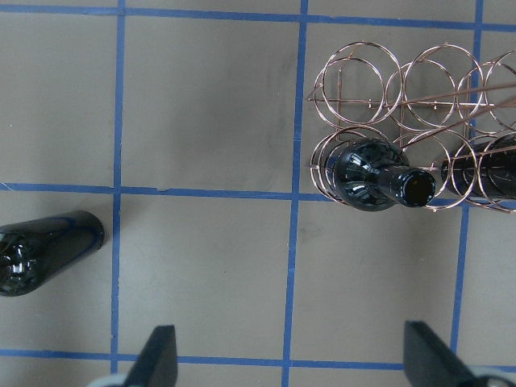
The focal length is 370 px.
| the bottle seen at <38, 247> left or right of hand | left |
| measured depth of the bottle seen at <38, 247> | 374 millimeters |
